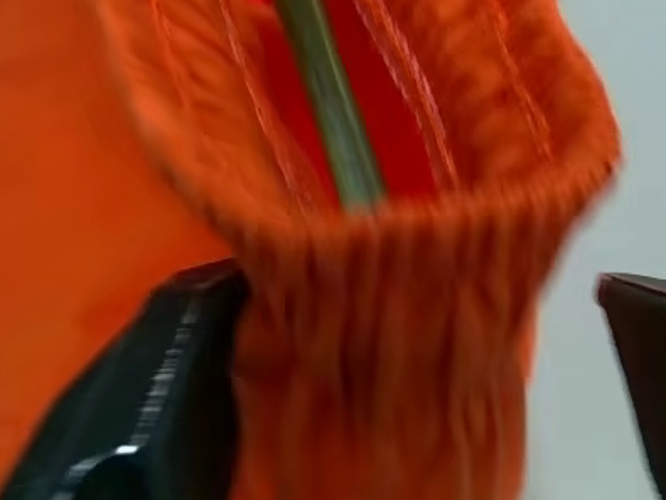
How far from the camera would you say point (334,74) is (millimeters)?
120
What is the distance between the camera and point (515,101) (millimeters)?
103
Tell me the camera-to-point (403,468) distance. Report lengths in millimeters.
95
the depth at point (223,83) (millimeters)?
108
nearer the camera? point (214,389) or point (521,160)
point (214,389)
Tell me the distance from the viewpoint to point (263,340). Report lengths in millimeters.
82
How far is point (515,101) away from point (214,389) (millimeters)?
63
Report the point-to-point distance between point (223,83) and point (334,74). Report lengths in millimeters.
22
